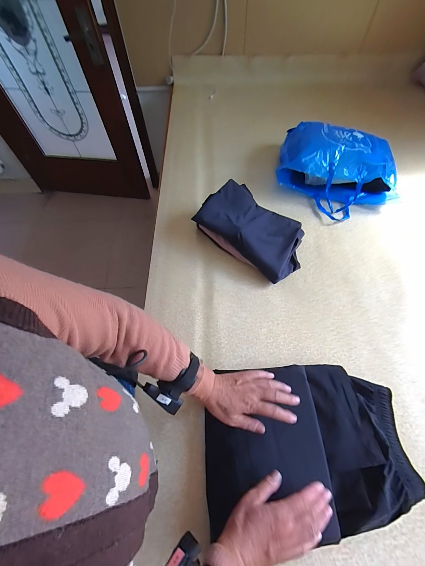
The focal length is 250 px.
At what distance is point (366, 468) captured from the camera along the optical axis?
18.75 inches

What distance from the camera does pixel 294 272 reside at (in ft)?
2.485

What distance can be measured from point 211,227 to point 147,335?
1.495ft

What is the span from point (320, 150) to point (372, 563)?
40.35 inches

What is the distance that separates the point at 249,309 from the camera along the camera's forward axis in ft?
2.304

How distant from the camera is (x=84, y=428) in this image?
0.189 meters

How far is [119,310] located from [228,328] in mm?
367

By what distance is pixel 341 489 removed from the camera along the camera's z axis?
1.551ft

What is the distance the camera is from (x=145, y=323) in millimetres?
393

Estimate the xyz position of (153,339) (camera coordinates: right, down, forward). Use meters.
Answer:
(-0.092, 0.088, 0.392)

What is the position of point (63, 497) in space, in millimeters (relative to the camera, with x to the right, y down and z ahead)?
(-94, 135, 158)

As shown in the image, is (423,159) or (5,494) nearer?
(5,494)

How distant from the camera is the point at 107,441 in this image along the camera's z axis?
20.1cm

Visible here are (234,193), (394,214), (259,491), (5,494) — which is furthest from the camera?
(394,214)

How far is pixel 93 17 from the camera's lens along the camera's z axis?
998 millimetres

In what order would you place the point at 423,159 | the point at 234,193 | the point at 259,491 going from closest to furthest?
the point at 259,491, the point at 234,193, the point at 423,159

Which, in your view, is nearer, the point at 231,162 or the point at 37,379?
the point at 37,379

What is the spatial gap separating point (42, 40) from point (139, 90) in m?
0.485

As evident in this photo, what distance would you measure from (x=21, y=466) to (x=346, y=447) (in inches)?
22.06

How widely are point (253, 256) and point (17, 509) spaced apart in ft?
2.226

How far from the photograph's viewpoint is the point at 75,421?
184 mm

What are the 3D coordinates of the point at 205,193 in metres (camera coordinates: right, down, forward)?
(-0.026, -0.350, 0.984)

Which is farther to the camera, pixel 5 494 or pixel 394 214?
pixel 394 214
